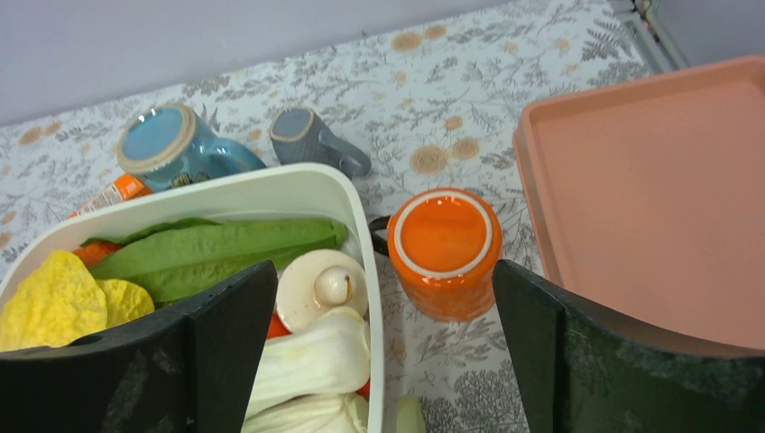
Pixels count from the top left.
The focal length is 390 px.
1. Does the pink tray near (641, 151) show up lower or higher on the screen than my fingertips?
higher
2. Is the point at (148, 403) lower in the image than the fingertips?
yes
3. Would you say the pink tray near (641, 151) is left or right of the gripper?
right
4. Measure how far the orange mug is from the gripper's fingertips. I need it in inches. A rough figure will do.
5 inches
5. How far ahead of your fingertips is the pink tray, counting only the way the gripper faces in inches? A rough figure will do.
8 inches
